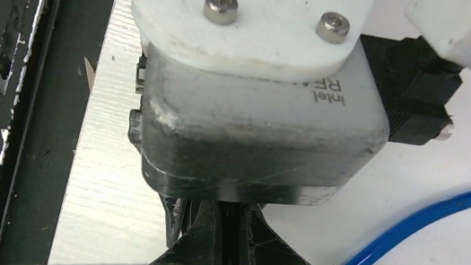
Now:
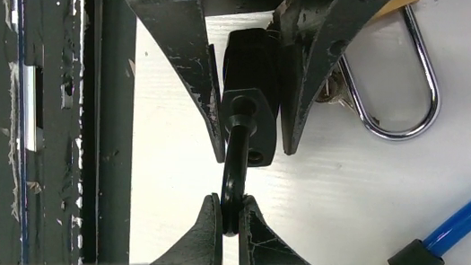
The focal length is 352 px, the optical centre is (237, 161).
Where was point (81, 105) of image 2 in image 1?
[17, 93]
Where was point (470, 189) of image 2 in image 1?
[377, 228]
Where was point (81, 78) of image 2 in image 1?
[24, 64]
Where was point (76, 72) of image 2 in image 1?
[20, 56]
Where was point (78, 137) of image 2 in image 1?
[6, 128]
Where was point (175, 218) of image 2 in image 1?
[112, 231]
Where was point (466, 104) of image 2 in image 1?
[383, 163]
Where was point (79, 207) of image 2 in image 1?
out of view
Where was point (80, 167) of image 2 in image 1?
[0, 162]
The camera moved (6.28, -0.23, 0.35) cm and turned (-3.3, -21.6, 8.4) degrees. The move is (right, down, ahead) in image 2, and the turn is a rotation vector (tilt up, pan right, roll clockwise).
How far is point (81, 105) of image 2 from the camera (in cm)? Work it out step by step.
Same point in image 1: (17, 93)
Lens distortion: small
Corrected for the turn = (17, 93) rotated by (3.3, 21.6, -8.4) degrees = (163, 103)
Disparity in x = 163 − 81 = 82 px
Pixels from centre = 163 − 237 = -74 px
Depth = (focal length × move right − pixels from centre × move ahead) / disparity = (352 × 6.28 − (-74) × 0.35) / 82 = (2210.56 − (-25.9)) / 82 = 2236.46 / 82 = 27.3 cm
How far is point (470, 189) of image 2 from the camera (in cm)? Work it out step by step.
Same point in image 1: (377, 228)
Lens distortion: small
Corrected for the turn = (377, 228) rotated by (3.3, 21.6, -8.4) degrees = (576, 184)
Disparity in x = 576 − 470 = 106 px
Pixels from centre = 576 − 237 = 339 px
Depth = (focal length × move right − pixels from centre × move ahead) / disparity = (352 × 6.28 − 339 × 0.35) / 106 = (2210.56 − 118.65) / 106 = 2091.91 / 106 = 19.7 cm
